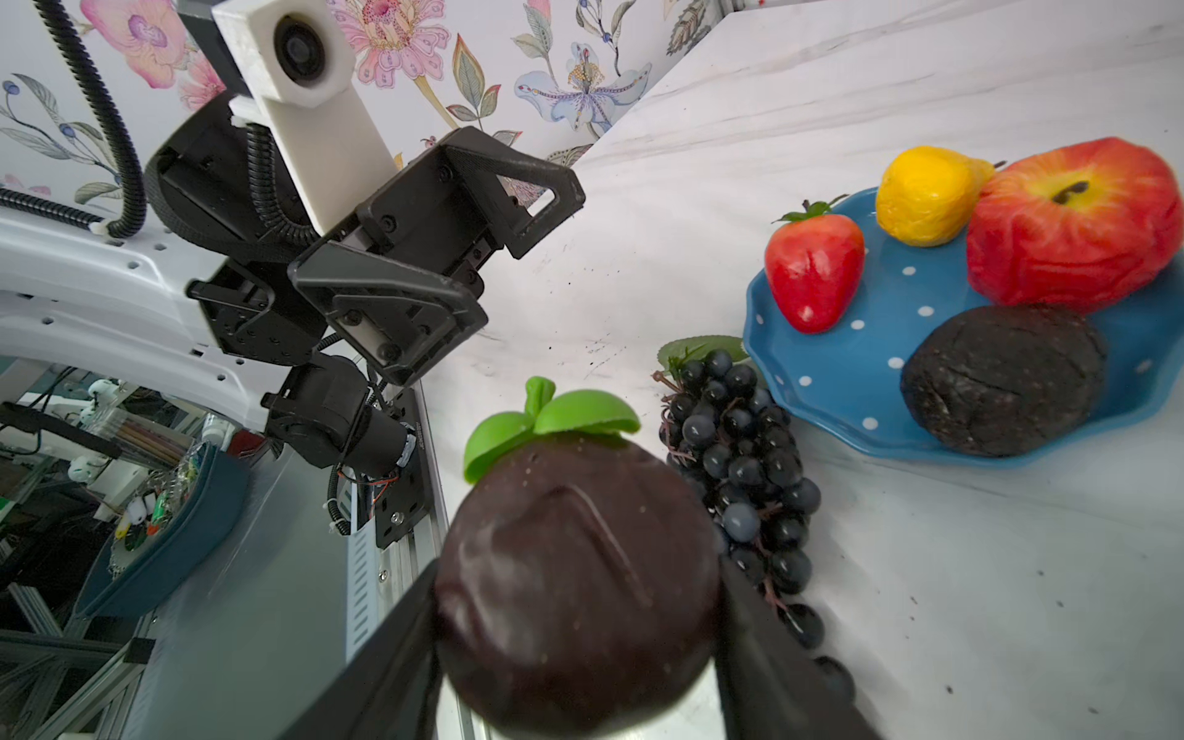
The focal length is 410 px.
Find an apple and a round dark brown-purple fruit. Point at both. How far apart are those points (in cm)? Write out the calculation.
Apple: at (1058, 214), depth ≈ 18.1 cm
Round dark brown-purple fruit: at (577, 581), depth ≈ 7.0 cm
Difference in the image plane ≈ 23.0 cm
Depth difference = 18.1 - 7.0 = 11.1 cm
Distance = √(difference in the image plane² + depth difference²) = √(23.0² + 11.1²) = 25.5 cm
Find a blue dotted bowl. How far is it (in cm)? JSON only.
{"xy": [832, 374], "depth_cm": 26.3}
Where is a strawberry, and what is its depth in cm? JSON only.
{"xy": [816, 248], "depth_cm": 26.0}
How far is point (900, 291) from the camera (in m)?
0.265
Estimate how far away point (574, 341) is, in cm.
43.4
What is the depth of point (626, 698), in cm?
6.6
